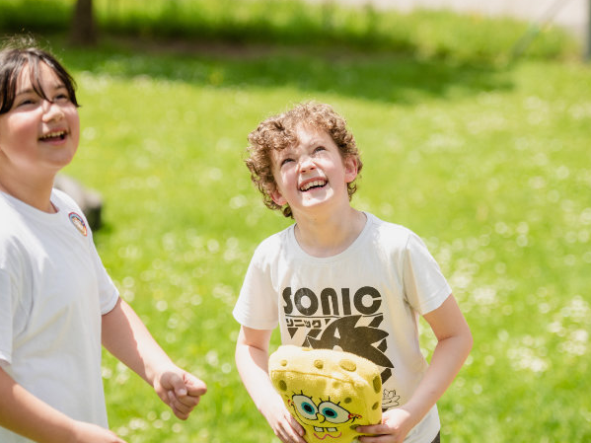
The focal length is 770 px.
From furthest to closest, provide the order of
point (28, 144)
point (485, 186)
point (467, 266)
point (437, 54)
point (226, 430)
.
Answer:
1. point (437, 54)
2. point (485, 186)
3. point (467, 266)
4. point (226, 430)
5. point (28, 144)

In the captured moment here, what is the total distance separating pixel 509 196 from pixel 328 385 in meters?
6.56

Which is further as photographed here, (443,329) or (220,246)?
(220,246)

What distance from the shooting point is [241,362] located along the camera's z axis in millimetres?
2400

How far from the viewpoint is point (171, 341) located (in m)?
5.11

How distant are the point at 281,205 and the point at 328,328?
48 cm

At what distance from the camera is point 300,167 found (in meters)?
2.22

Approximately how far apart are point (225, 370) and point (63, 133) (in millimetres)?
2945

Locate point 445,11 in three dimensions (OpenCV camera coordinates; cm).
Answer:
(330, -463, 1708)

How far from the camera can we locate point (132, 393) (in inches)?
176

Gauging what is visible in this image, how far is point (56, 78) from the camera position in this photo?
2.10m

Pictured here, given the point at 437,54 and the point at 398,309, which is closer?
the point at 398,309

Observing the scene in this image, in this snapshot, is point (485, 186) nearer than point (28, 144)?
No

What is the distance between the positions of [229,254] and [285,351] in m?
4.60

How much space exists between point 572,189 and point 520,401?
14.3 feet

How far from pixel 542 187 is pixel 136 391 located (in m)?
5.51

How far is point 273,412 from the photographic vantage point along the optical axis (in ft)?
7.21

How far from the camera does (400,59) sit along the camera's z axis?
49.7 feet

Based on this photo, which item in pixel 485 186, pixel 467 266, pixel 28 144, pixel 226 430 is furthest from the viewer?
pixel 485 186

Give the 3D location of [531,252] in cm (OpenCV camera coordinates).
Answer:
(208, 27, 684)

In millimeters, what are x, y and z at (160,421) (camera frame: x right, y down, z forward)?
(-754, 1117, 4239)

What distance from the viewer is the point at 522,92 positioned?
42.2 feet

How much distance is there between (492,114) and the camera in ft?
37.9
